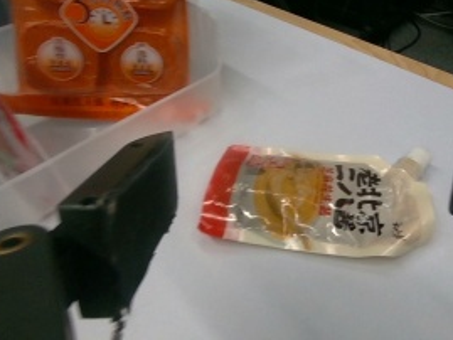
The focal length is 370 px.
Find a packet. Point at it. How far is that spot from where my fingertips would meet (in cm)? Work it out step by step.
Where the fingertips would meet: pixel (305, 158), depth ≈ 11.2 cm
Packet: pixel (315, 202), depth ≈ 26.0 cm
Forward = object depth - fingertip depth = 26.0 - 11.2 = 14.8 cm
Right of the fingertips ≈ 1.9 cm
Down from the fingertips ≈ 4.0 cm
Distance = √(forward² + right² + down²) = √(14.8² + 1.9² + 4.0²) = 15.4 cm
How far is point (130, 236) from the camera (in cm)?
7.0
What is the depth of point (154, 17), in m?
0.33
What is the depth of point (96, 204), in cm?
6.3
